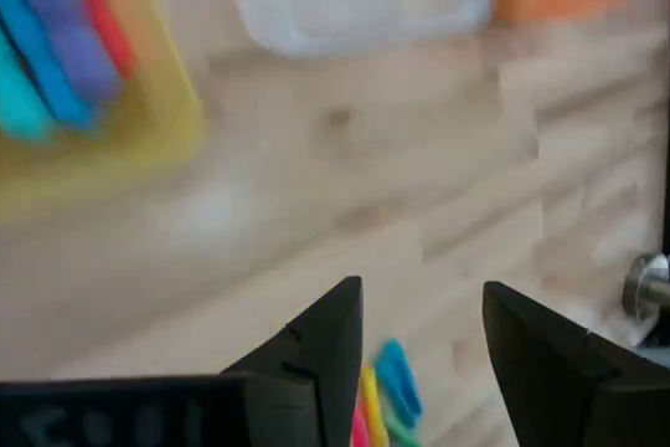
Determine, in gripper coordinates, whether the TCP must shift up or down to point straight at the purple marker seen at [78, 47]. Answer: Up
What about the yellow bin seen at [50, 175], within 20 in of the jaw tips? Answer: Yes
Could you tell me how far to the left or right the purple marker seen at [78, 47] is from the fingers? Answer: Left: 126 mm
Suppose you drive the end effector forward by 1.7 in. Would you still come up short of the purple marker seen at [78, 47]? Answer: Yes
